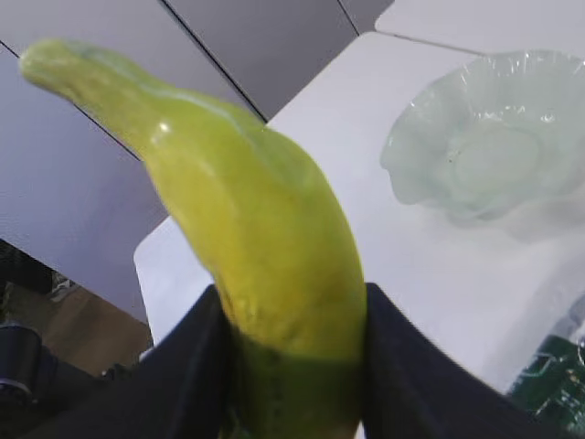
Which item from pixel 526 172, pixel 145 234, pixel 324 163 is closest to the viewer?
pixel 526 172

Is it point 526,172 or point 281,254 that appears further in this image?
point 526,172

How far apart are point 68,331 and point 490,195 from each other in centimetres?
289.0

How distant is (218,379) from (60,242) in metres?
1.457

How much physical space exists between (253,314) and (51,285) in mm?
3722

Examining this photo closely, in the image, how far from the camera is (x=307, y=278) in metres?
0.088

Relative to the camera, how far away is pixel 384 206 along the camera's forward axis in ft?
1.820

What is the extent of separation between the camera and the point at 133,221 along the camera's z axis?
1.456 meters

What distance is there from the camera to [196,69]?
49.86 inches

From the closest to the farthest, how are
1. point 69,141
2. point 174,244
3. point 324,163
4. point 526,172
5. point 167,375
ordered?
point 167,375, point 526,172, point 324,163, point 174,244, point 69,141

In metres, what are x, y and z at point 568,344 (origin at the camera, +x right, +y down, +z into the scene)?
(0.182, 0.095, 0.301)

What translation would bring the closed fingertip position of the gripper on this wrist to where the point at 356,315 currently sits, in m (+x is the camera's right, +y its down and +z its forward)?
(0.014, -0.001, -0.026)

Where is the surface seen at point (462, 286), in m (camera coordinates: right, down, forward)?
(0.161, 0.081, 0.430)

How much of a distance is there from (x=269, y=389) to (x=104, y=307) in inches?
112.71

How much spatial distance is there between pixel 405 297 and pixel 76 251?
4.069 ft

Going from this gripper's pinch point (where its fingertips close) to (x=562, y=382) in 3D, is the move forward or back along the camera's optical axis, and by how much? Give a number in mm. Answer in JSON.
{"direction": "forward", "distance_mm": 166}

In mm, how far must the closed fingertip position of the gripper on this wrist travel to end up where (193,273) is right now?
615

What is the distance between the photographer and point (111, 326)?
8.117 feet

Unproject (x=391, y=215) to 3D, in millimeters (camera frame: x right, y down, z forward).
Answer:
(117, 16, 538)

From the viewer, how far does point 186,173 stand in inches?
3.51

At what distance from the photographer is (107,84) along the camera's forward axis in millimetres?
92

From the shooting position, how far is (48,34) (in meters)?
1.140

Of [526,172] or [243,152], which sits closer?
[243,152]

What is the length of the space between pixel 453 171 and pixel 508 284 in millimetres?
159

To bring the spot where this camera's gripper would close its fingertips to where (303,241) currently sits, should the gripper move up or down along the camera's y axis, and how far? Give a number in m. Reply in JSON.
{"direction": "up", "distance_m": 0.018}

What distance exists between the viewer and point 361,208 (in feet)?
1.888

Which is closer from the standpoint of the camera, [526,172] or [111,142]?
[526,172]
